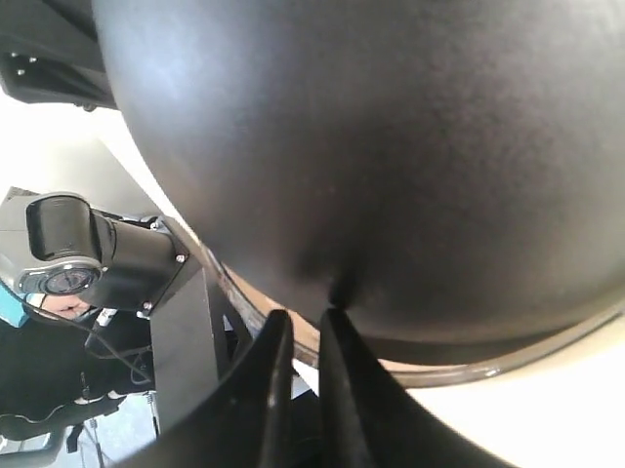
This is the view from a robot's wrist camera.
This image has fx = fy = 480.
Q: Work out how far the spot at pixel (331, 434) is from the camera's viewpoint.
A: 0.102 meters.
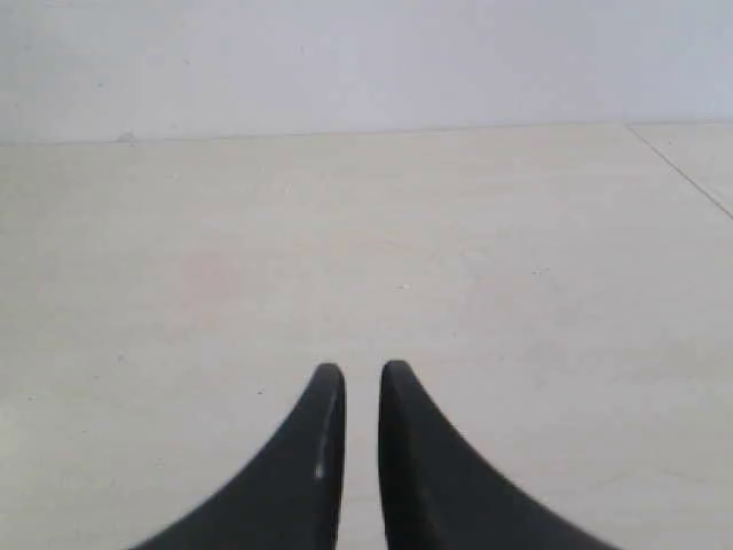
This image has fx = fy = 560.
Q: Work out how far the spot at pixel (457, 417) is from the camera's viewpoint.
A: 0.333 meters.
